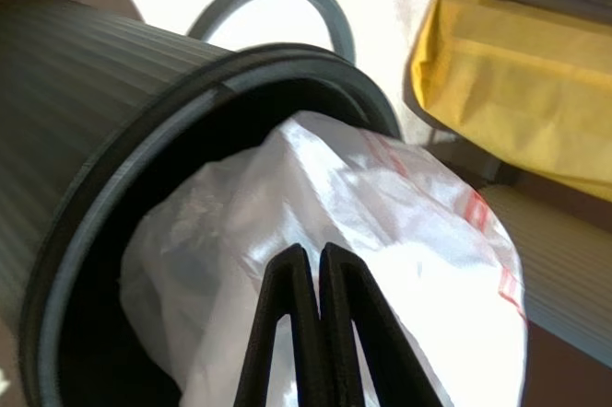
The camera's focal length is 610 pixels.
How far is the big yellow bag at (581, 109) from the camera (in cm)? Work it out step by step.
Physical size ≈ 17.7 cm
Opposite edges: (558, 180), (609, 27)
Size in pixels = √((609 - 558)² + (180 - 27)²) = 161 px
Distance from the camera = focal length × physical size / size in pixels = 610 × 17.7 / 161 = 67.1 cm
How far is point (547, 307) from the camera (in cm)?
78.9
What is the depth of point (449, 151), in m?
0.964
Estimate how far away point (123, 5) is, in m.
0.490
